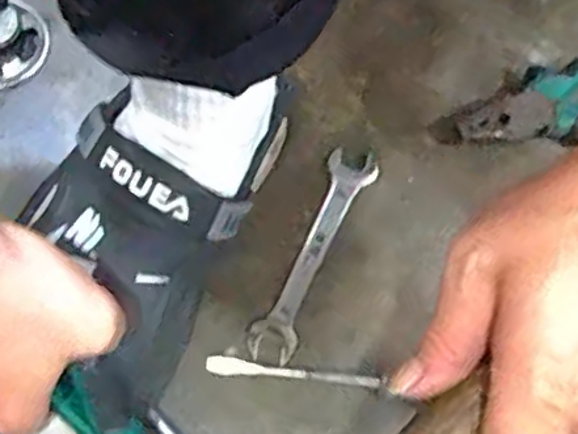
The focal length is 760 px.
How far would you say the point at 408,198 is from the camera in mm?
505

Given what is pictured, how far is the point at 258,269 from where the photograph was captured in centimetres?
46.4

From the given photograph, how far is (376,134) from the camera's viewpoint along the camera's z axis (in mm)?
516

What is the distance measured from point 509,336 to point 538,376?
16mm

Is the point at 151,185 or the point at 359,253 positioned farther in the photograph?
the point at 359,253

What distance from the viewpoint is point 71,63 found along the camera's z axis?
0.50m

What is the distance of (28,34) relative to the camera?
0.49 meters

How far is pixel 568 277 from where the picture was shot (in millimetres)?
290

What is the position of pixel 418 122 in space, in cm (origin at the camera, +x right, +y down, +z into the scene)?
(8.3, -6.3, 52.8)

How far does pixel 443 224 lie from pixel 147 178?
213 mm

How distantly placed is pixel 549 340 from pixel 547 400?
20mm

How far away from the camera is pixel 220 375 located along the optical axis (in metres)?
0.44

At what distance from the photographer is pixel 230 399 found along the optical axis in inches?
17.30

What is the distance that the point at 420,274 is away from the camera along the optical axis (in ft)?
1.59

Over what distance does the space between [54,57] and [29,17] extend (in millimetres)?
33

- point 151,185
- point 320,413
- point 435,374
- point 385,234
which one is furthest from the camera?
point 385,234

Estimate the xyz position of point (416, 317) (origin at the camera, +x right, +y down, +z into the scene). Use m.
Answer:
(0.070, 0.057, 0.470)

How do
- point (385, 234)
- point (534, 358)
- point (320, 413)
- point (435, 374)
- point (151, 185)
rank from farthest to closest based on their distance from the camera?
point (385, 234), point (320, 413), point (151, 185), point (435, 374), point (534, 358)

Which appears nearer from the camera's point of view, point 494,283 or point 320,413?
point 494,283

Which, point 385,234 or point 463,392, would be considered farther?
point 385,234

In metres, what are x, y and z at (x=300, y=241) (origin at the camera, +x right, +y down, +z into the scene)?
(0.006, 0.015, 0.475)

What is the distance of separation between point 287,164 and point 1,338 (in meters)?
0.24

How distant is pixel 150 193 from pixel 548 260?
17.0cm
